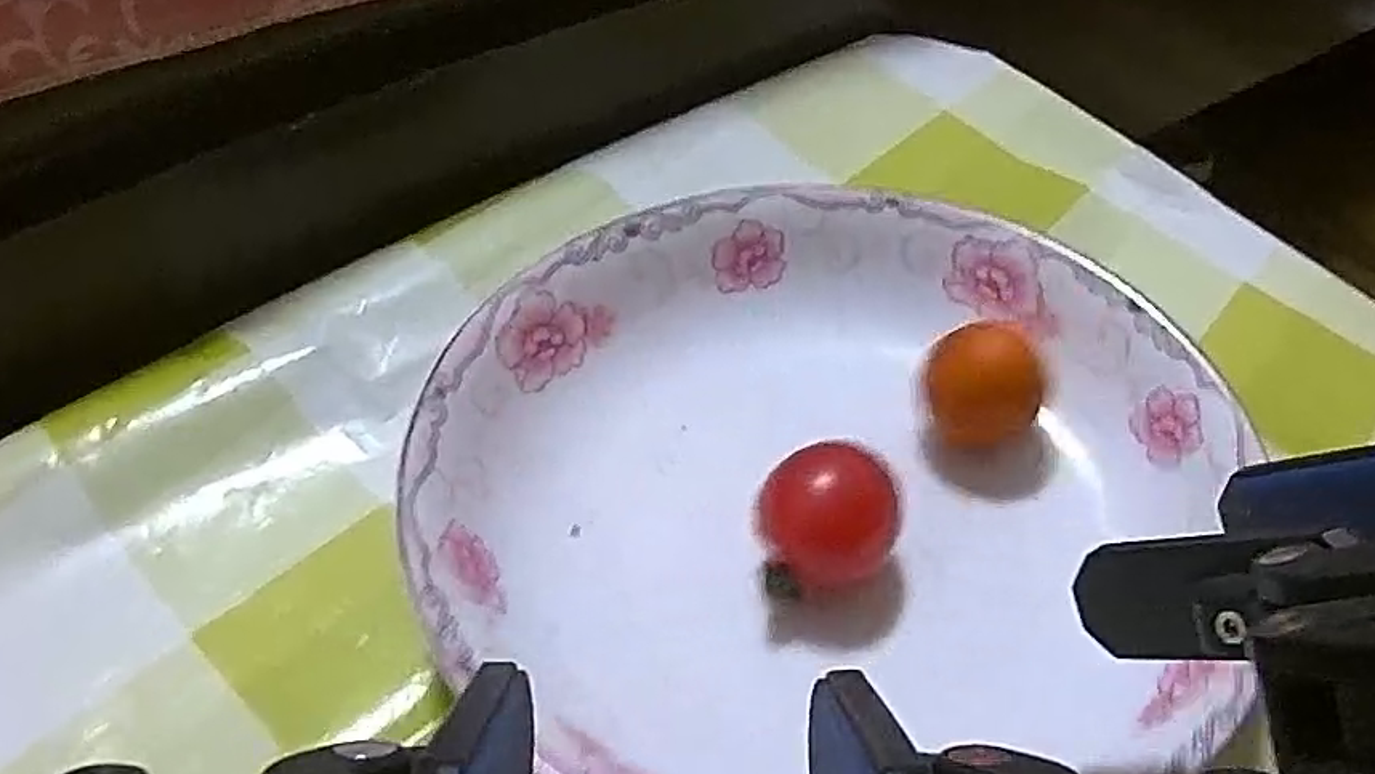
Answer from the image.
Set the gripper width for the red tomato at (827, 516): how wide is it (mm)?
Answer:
That'd be about 28 millimeters.
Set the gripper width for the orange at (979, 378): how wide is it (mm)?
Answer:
That'd be about 28 millimeters.
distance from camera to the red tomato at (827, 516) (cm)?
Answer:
Depth: 23 centimeters.
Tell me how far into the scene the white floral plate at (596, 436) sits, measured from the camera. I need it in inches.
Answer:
Around 11 inches.
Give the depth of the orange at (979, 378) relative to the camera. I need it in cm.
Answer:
Close to 25 centimeters.
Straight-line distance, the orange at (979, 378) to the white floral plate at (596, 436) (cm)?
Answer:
About 9 centimeters.
